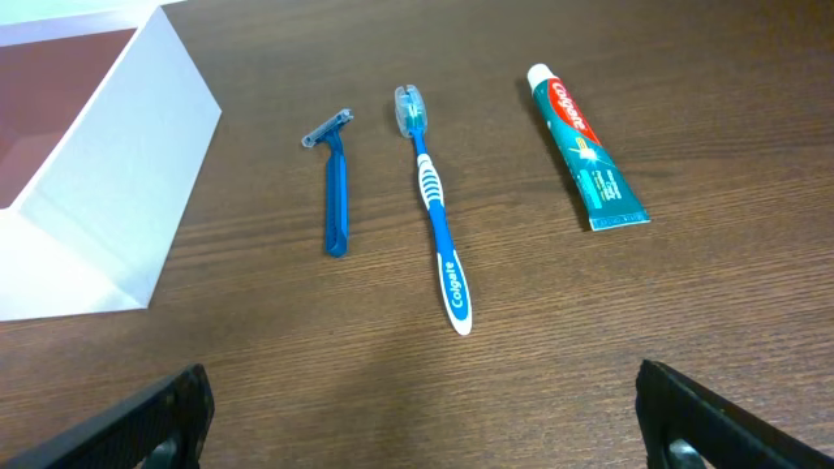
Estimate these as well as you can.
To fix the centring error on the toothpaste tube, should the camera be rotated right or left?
right
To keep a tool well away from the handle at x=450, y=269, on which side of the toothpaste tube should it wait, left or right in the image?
right
